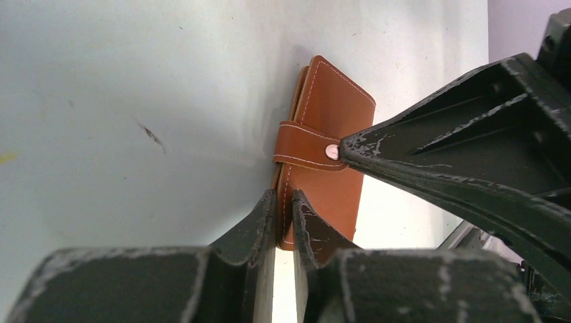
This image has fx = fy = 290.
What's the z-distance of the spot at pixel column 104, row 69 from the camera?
around 102 millimetres
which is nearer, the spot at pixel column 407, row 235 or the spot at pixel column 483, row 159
the spot at pixel column 483, row 159
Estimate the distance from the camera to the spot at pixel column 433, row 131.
around 134 millimetres
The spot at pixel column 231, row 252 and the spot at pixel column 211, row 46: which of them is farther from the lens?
the spot at pixel column 211, row 46
